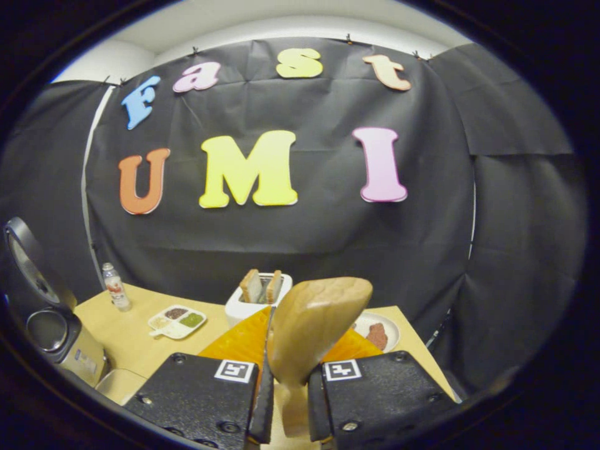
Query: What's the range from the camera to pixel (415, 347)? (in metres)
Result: 0.34 metres.
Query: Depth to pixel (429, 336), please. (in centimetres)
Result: 70 centimetres.
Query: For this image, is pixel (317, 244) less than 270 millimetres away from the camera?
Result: Nope.
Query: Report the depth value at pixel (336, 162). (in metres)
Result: 0.66 metres.
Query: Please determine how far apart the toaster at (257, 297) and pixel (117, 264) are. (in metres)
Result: 0.83 metres.
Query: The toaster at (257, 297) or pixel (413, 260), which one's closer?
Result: The toaster at (257, 297).
